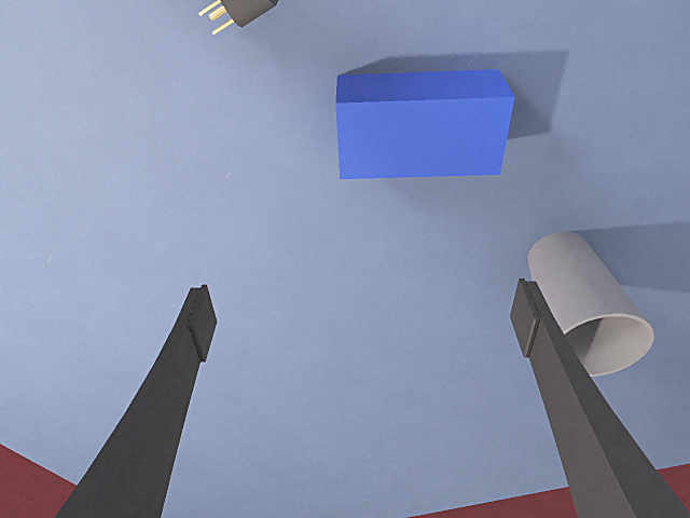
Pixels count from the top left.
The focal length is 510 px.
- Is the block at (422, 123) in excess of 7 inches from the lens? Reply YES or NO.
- YES.
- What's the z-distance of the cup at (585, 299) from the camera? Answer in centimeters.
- 37.5 centimeters.
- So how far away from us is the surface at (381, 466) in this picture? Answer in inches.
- 28.8 inches.
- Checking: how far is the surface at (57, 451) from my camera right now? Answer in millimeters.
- 714 millimeters.
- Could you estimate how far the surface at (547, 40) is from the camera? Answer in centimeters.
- 34.0 centimeters.
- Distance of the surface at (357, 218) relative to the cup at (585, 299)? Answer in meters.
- 0.191 meters.
